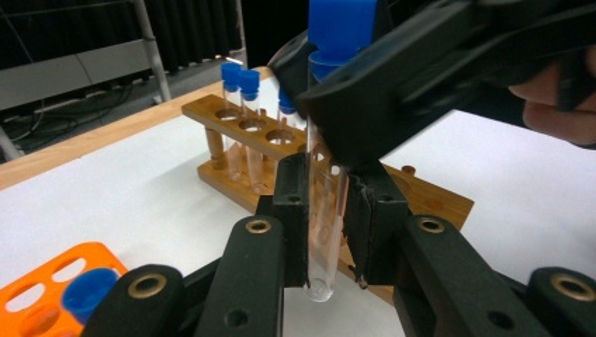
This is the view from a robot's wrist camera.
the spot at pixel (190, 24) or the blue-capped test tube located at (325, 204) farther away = The spot at pixel (190, 24)
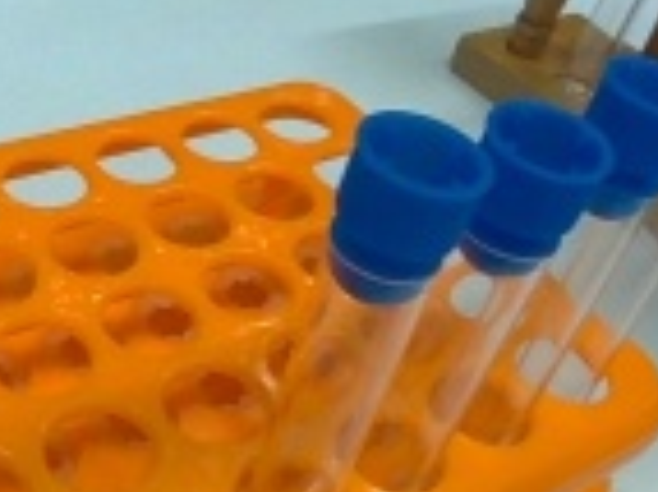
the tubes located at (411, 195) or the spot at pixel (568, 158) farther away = The spot at pixel (568, 158)
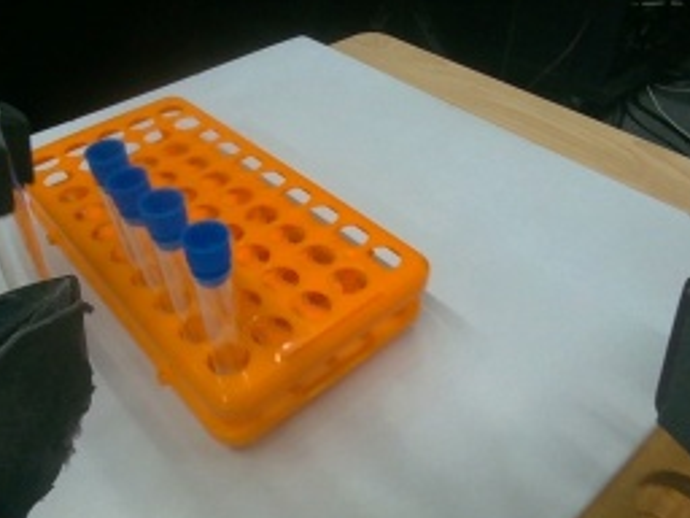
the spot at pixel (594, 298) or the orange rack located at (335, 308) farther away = The spot at pixel (594, 298)
